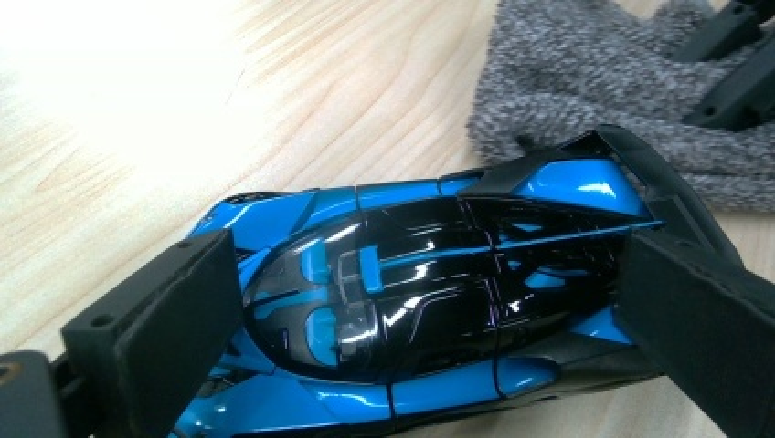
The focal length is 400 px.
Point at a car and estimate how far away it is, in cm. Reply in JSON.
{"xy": [428, 285], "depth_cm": 8.9}
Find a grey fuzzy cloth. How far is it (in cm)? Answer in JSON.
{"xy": [580, 73], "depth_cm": 13.2}
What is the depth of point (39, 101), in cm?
16.2
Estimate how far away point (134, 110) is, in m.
0.161
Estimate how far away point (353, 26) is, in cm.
19.5
